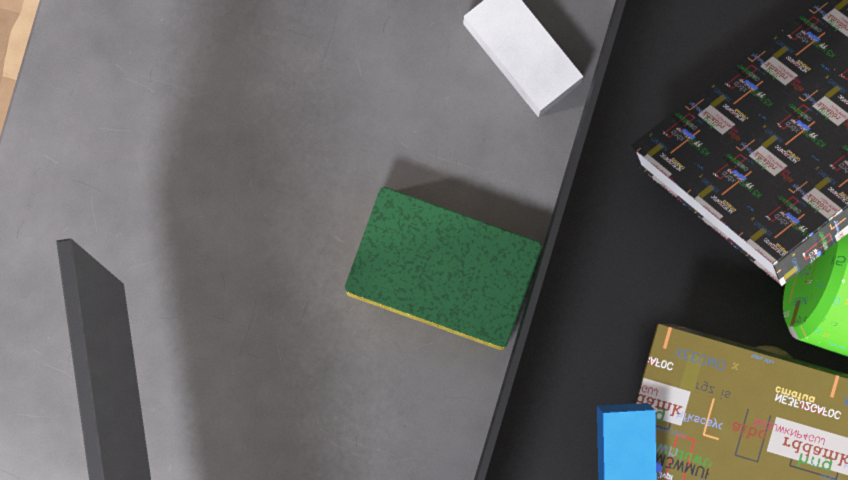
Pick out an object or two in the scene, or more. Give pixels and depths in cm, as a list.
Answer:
- sponge (442, 268): 216.8 cm

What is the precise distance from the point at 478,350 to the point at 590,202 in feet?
0.40

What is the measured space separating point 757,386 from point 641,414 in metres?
0.08

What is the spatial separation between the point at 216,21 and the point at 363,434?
29.2 centimetres

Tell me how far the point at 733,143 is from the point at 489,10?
0.634ft

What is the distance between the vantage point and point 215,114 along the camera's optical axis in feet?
7.27

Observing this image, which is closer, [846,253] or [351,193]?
[846,253]

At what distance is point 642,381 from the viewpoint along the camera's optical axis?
211.3 cm

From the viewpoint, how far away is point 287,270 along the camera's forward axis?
2208 millimetres

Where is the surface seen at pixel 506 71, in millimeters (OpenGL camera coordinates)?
(54, 111, -2196)

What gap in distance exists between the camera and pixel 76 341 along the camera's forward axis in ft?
5.78

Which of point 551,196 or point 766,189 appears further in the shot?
point 551,196

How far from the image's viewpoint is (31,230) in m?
2.21

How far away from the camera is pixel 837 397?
6.836 feet

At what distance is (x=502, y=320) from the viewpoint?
7.103 ft

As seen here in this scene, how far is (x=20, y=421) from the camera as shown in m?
2.20

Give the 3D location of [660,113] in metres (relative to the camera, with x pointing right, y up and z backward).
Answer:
(0.157, 0.084, -2.215)
